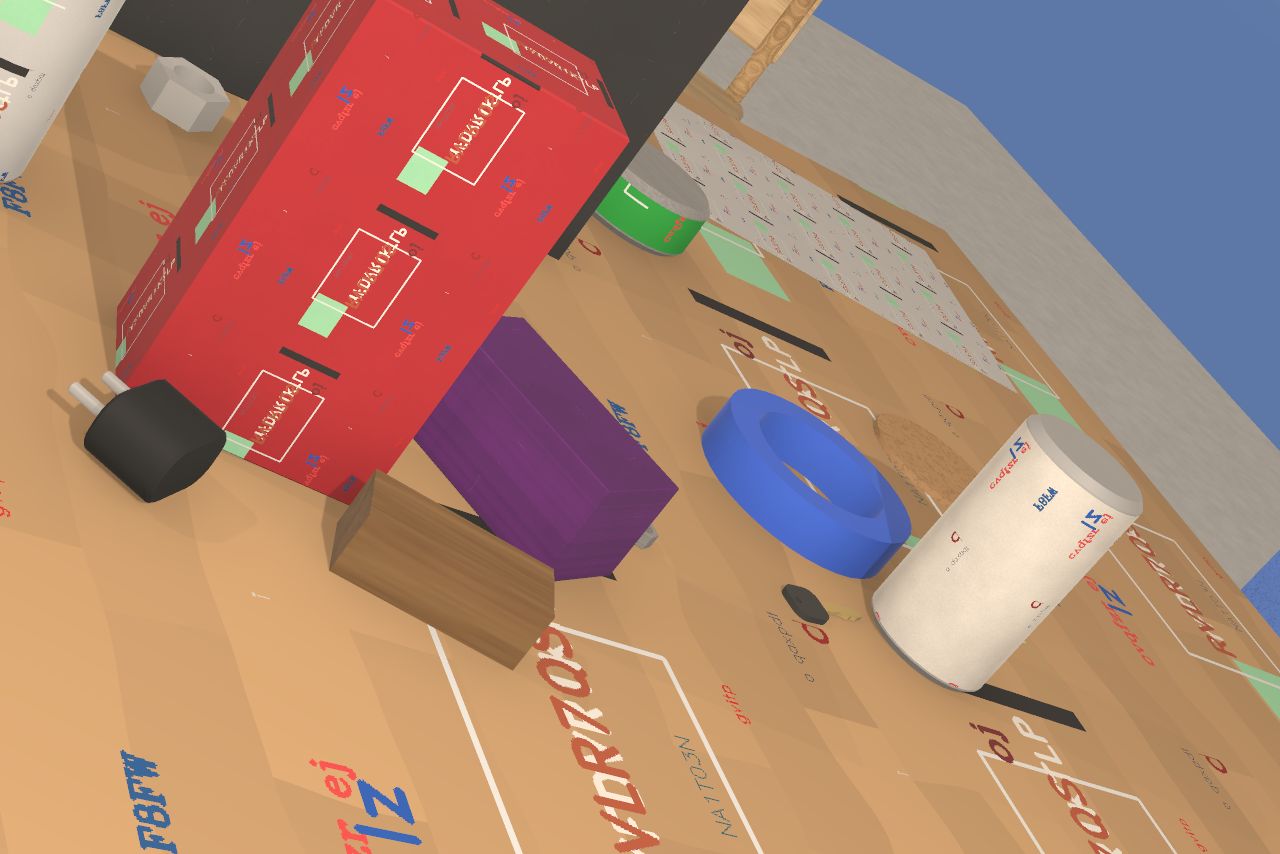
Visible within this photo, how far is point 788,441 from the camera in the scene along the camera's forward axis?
1.023 metres

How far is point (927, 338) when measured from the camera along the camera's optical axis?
1390 mm

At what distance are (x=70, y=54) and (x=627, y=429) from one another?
0.323m

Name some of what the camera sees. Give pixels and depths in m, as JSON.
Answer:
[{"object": "box", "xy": [366, 229], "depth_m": 0.663}, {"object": "can", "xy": [1005, 553], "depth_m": 0.894}]

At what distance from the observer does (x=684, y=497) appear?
916mm

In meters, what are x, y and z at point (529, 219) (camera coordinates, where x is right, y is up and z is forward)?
(-0.037, 0.069, 0.673)

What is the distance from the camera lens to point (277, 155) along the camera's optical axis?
0.642m

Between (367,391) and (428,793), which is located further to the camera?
(367,391)

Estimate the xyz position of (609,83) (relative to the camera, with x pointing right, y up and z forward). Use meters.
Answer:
(-0.015, 0.172, 1.007)

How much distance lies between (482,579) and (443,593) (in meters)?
0.014

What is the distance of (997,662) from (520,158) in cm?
38.6

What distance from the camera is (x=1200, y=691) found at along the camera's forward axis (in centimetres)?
115.2

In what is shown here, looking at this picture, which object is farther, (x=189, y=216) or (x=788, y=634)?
(x=788, y=634)

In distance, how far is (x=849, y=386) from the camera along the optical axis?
1.197 metres

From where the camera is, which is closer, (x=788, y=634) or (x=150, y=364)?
(x=150, y=364)

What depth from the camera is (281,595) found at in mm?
652

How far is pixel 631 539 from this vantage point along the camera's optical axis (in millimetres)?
794

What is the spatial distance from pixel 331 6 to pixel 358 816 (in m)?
0.262
